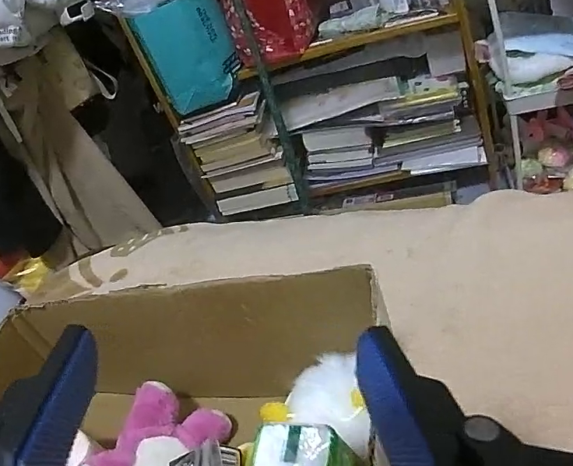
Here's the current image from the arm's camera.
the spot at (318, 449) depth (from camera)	136 mm
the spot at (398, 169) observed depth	1053 mm
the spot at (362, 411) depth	212 mm
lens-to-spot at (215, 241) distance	512 mm
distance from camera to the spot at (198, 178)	1157 mm
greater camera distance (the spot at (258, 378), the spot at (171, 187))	the spot at (171, 187)
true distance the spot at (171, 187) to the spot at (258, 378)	968 mm
